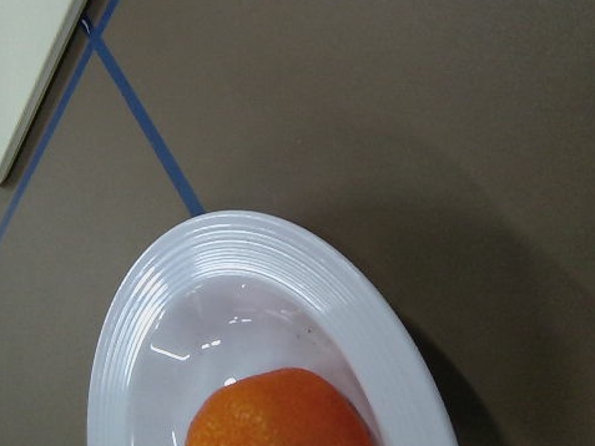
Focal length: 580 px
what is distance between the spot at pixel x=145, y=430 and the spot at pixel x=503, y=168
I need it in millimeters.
approx. 212 mm
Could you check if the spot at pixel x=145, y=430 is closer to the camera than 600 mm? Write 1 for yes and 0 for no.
1
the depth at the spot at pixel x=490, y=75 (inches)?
approx. 8 in
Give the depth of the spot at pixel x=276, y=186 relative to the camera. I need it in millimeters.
approx. 283 mm
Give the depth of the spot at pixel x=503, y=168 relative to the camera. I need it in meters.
approx. 0.21 m
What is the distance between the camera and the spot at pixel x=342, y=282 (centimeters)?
approx. 21 cm
